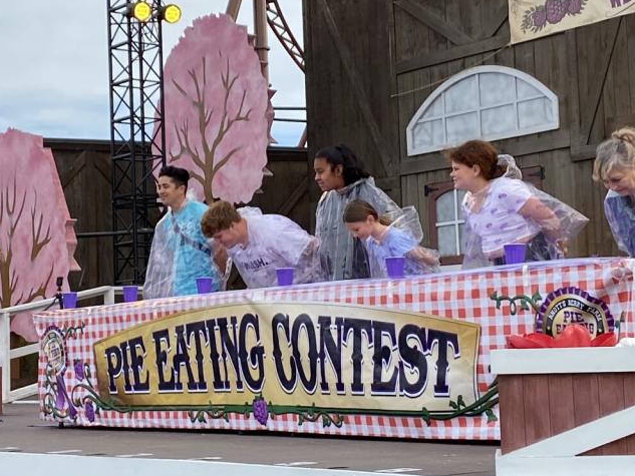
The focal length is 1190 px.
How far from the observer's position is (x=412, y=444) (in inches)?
159

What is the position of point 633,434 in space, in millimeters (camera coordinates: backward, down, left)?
(-2651, 435, -700)

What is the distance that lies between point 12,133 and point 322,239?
898 centimetres

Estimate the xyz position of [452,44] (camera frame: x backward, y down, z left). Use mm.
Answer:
(-11743, -1903, -1331)

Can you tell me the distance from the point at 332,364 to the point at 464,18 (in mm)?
7778

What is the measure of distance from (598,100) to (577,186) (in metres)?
0.78

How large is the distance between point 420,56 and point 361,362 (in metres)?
8.12

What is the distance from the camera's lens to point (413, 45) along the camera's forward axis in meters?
12.2

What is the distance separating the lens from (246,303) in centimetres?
472

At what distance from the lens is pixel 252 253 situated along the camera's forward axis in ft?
18.5

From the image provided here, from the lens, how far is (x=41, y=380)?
232 inches

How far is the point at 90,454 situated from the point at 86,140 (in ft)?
43.3

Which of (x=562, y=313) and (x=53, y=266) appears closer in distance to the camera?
(x=562, y=313)

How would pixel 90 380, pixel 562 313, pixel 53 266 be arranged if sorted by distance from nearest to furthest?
pixel 562 313, pixel 90 380, pixel 53 266

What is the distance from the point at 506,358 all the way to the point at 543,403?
0.13 meters

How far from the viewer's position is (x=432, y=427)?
4.11 metres

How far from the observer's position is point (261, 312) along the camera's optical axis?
4.66m

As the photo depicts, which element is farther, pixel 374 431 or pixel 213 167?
pixel 213 167

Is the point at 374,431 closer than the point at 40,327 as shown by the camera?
Yes

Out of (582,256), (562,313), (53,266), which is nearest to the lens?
(562,313)

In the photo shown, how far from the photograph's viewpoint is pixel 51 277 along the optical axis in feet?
43.1

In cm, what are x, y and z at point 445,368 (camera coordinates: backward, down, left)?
(-409, 45, -44)

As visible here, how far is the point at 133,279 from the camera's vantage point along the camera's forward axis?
14156 mm
